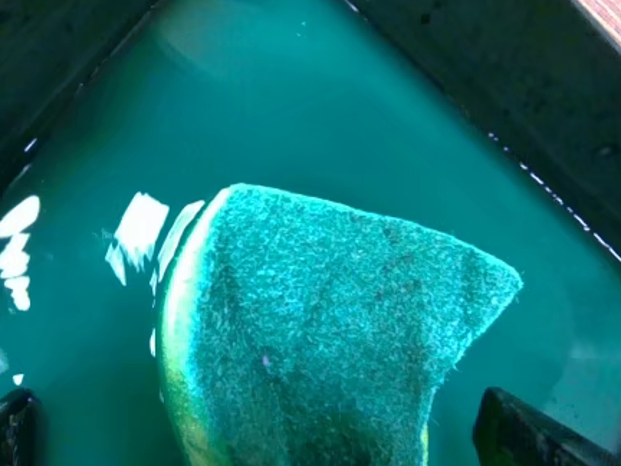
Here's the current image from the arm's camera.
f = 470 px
Prompt: From the wrist camera view, is the green sponge near (332, 301) on the gripper's left side? True or false?
Response: false

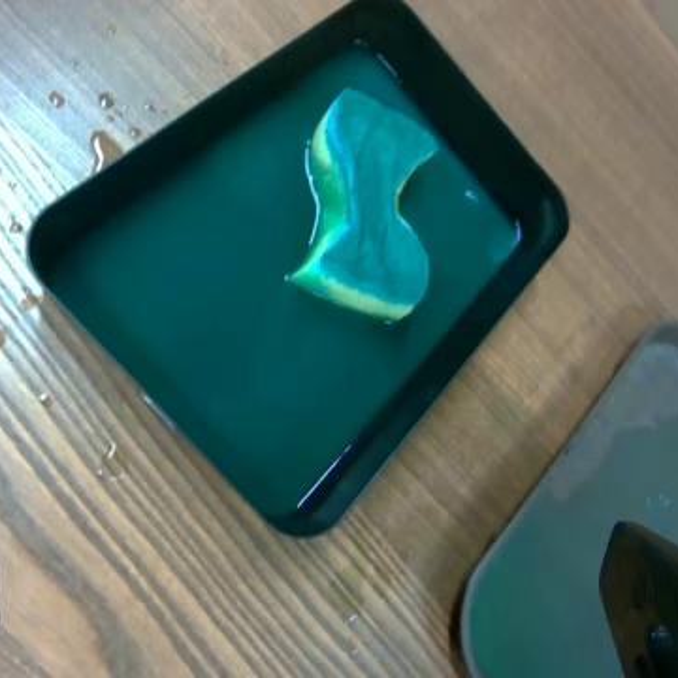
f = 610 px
Prompt: From the wrist camera view, is the green sponge near (362, 270) on the gripper's left side? True or false?
Response: false

